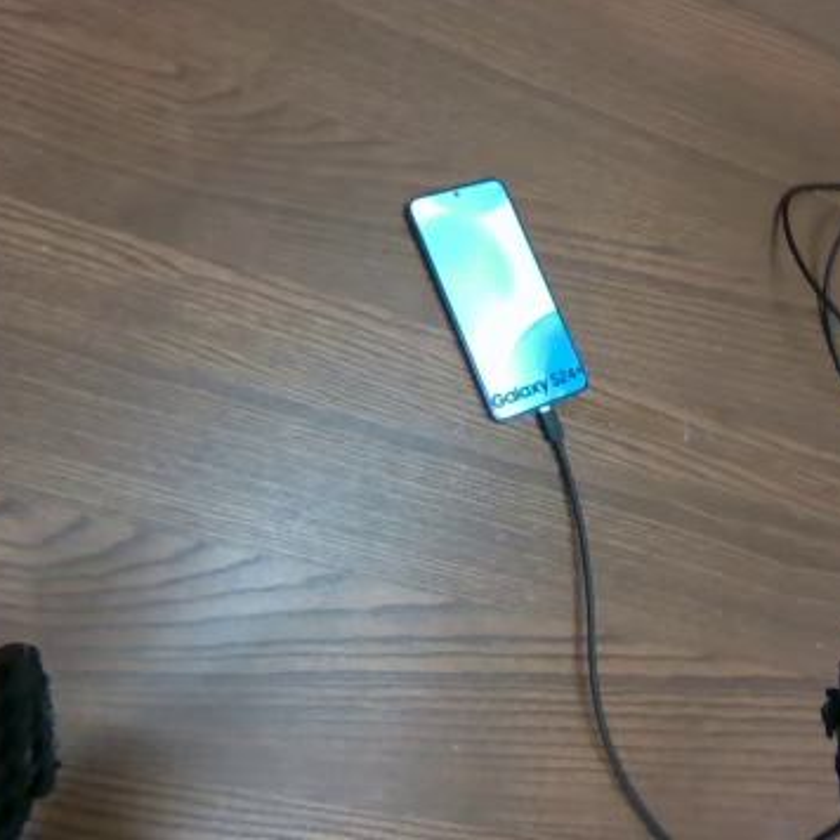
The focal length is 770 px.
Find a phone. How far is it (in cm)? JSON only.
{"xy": [463, 218], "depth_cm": 50.6}
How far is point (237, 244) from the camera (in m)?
0.46
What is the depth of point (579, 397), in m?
0.51
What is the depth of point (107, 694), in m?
0.39
